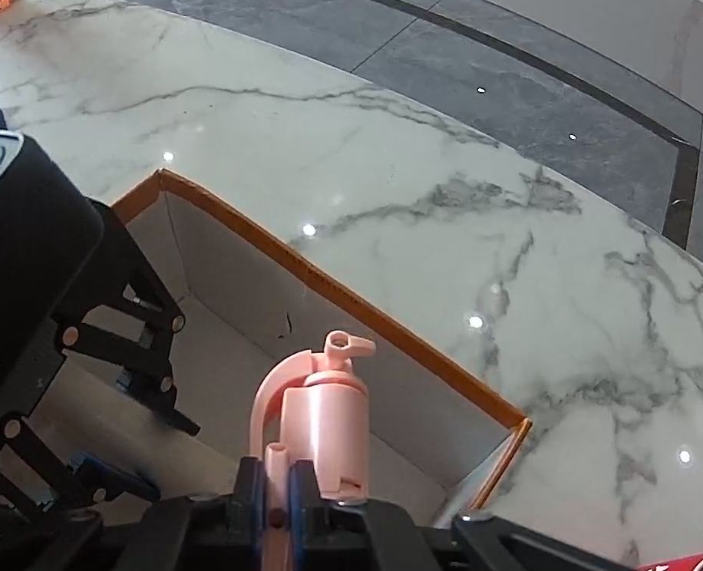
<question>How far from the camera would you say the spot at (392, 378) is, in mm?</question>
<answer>256 millimeters</answer>
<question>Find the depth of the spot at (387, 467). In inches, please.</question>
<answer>11.8 inches</answer>
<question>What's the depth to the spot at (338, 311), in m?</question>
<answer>0.250 meters</answer>
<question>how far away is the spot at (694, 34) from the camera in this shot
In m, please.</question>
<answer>1.162 meters</answer>
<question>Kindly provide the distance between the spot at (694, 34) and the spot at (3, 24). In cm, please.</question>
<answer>145.5 centimeters</answer>
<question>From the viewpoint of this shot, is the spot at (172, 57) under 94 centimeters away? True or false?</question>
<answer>true</answer>
